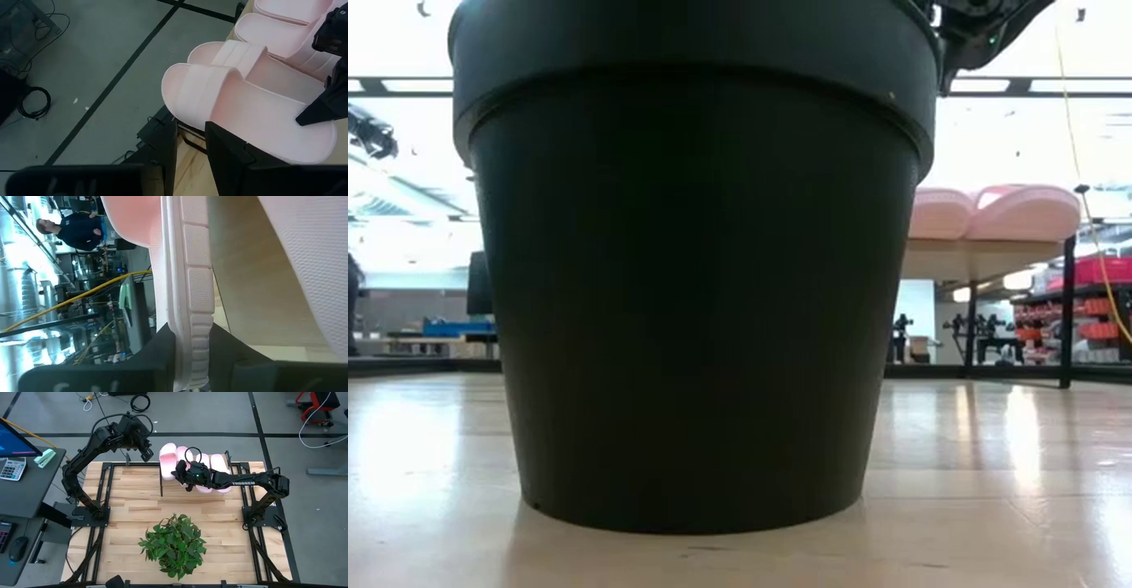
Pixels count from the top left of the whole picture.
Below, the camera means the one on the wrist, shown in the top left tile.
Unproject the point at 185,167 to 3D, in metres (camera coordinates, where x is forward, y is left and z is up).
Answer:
(0.445, -0.027, -0.172)

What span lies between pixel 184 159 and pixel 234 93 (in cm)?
24.1

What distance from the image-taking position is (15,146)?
1.617 meters

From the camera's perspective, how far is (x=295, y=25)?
333mm

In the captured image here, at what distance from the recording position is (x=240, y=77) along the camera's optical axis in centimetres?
29.6

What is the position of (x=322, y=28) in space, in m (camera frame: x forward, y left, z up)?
(0.222, -0.188, 0.091)

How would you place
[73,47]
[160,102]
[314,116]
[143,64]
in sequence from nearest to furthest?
[314,116]
[160,102]
[143,64]
[73,47]

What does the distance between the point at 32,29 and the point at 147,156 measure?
2956 millimetres

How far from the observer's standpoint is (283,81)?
30.5 cm

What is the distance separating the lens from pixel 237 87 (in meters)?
0.297

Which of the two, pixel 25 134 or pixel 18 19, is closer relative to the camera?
pixel 25 134

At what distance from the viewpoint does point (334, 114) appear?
0.205m

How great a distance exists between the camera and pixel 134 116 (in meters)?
1.496

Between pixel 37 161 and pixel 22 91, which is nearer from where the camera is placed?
pixel 37 161

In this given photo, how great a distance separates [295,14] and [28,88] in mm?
2340

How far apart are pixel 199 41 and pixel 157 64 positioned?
1.502 ft

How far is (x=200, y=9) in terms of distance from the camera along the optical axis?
1853 millimetres
